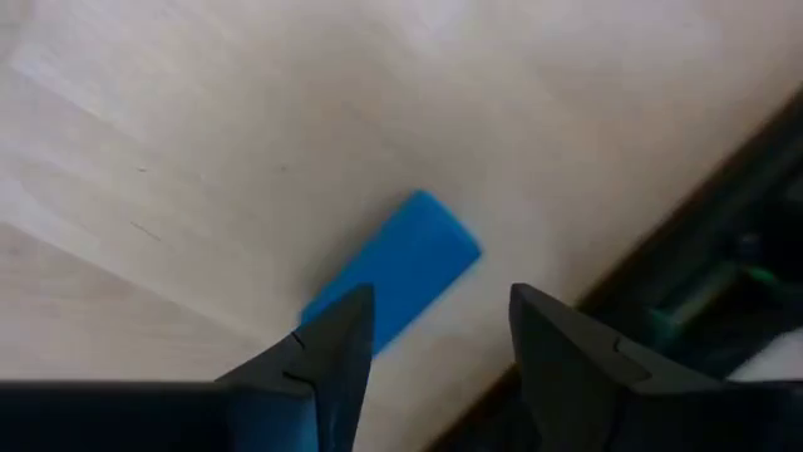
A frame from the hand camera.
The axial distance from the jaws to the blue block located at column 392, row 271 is 2 centimeters.
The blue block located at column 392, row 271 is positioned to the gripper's left.
